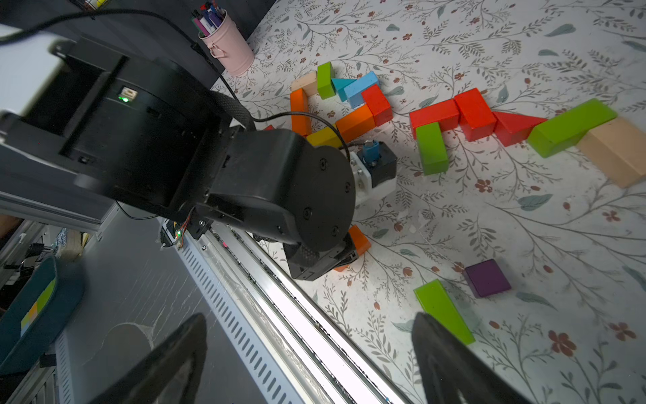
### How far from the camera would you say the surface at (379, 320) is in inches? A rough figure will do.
about 11 in

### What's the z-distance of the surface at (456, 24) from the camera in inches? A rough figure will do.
about 16 in

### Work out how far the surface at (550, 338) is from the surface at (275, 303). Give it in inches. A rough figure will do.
about 13 in

